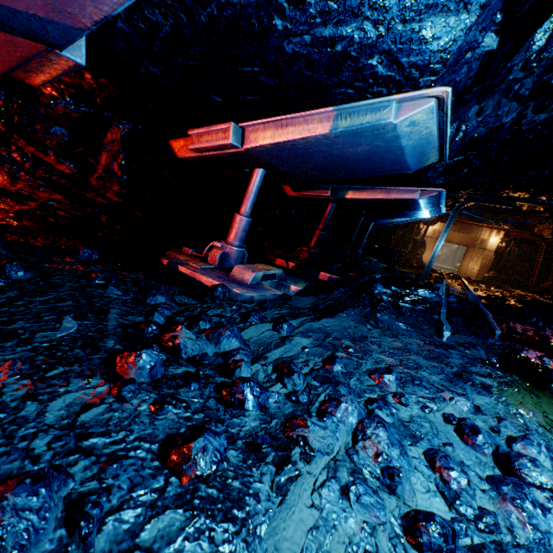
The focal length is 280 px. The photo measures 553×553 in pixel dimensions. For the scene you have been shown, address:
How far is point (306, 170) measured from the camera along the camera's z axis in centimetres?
376

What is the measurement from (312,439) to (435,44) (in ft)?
8.53

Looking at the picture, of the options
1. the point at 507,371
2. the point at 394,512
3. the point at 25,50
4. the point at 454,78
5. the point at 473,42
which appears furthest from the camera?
the point at 507,371

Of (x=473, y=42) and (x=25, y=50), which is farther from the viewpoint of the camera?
(x=473, y=42)

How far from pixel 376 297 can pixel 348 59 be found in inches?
167

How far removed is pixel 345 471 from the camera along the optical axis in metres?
1.33

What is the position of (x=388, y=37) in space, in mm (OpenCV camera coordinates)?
(745, -1590, 1840)

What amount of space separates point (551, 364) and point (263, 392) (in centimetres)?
484

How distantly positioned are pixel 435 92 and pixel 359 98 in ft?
2.14

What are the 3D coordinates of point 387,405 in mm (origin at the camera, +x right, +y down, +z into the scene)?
(757, 881, 1885)

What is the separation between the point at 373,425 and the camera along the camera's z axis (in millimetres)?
1597

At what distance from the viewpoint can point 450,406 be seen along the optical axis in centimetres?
216

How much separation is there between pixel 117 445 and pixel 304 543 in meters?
0.77

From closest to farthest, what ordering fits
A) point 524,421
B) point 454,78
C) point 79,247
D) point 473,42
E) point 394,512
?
1. point 394,512
2. point 473,42
3. point 524,421
4. point 454,78
5. point 79,247

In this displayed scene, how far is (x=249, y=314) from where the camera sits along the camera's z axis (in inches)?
105

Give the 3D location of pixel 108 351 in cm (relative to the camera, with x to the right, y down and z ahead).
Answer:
(-98, 44, 161)

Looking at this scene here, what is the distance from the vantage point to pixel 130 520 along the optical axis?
33.0 inches

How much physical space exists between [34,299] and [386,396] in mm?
2574

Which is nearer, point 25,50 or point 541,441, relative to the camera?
point 25,50

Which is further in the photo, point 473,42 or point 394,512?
point 473,42

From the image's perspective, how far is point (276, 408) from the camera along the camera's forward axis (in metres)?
1.63

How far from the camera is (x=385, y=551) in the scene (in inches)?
40.7

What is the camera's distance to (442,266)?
114 ft
